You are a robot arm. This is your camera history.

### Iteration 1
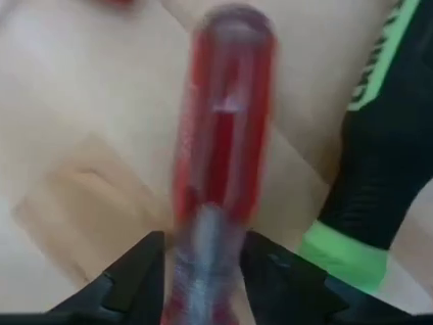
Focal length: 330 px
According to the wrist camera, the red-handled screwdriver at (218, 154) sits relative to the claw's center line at 32mm up.
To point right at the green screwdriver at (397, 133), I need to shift 46mm right and 40mm up.

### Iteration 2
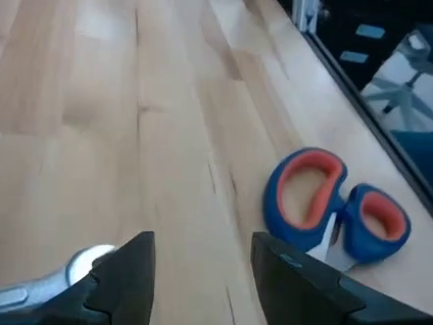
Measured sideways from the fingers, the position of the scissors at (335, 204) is 81mm right.
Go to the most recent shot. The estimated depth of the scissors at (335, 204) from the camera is 188mm.
